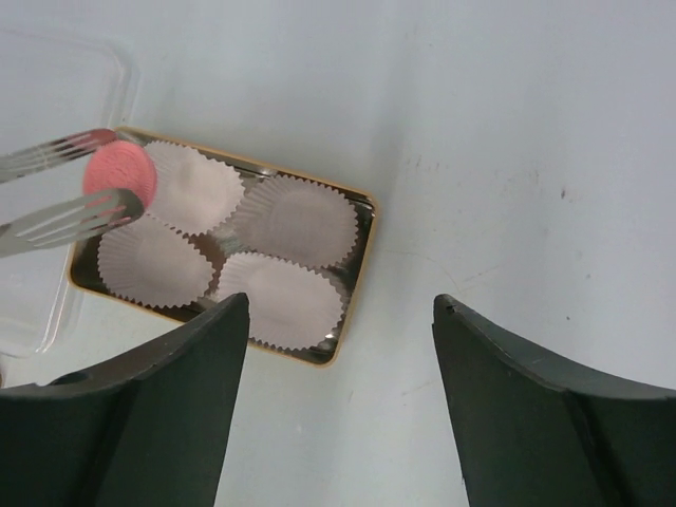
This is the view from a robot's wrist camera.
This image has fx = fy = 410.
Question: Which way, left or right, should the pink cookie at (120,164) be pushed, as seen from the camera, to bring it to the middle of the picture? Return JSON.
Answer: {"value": "right"}

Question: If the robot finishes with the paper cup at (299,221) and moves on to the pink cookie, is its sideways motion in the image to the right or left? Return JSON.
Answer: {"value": "left"}

